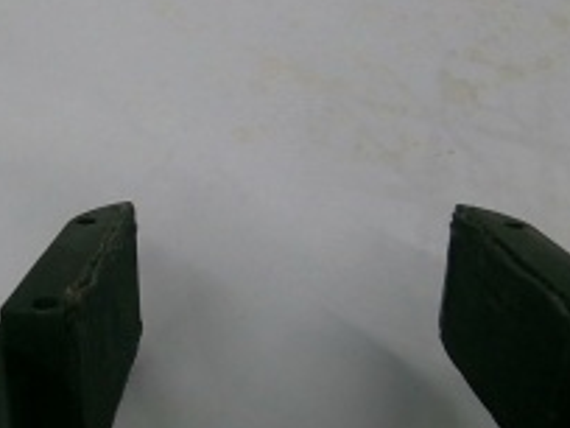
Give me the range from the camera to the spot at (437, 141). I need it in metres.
0.160 m.
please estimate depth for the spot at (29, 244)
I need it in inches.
4.9 in.
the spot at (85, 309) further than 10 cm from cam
Nope.
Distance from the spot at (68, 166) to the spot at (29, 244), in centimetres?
2.2 cm.
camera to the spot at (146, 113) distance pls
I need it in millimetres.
150 mm.
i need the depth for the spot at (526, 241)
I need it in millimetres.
89 mm.
